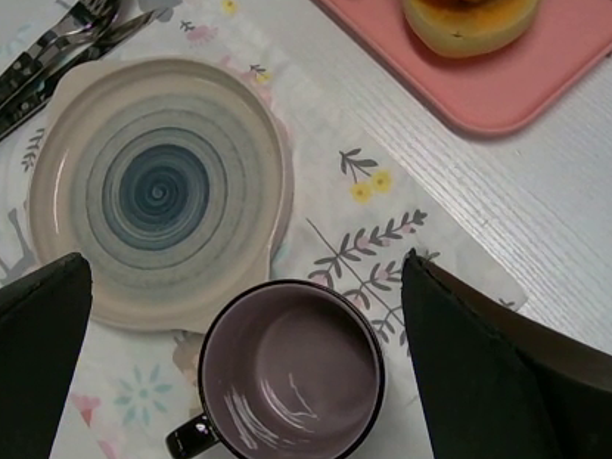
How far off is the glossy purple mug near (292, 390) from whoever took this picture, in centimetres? 34.7 cm.
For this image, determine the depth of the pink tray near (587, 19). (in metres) 0.358 m.
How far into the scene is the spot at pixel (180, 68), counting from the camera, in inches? 15.6 in.
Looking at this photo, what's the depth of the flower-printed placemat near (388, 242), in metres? 0.359 m.
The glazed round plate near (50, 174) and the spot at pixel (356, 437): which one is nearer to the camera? The spot at pixel (356, 437).
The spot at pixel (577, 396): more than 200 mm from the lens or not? No.
